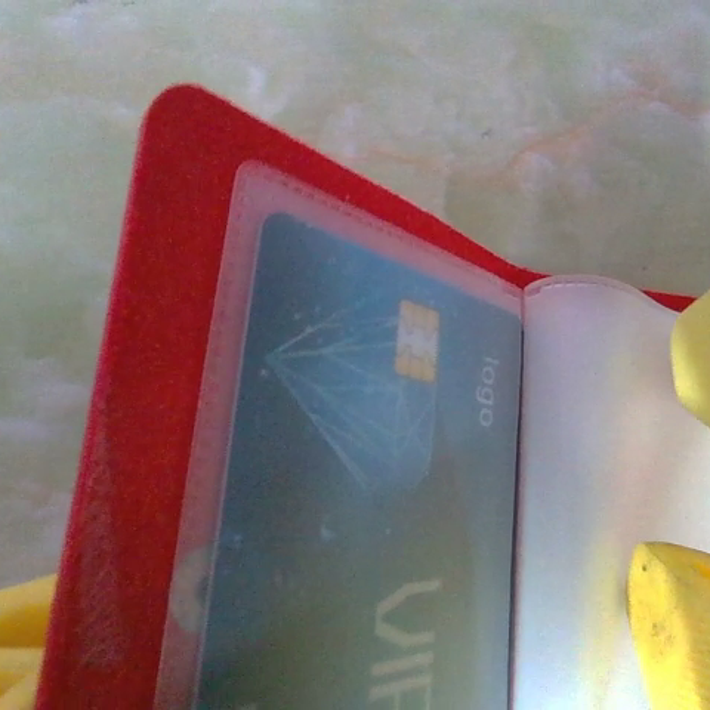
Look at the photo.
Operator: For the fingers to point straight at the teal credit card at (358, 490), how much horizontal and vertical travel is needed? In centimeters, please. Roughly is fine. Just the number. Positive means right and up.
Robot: [-1, 2]
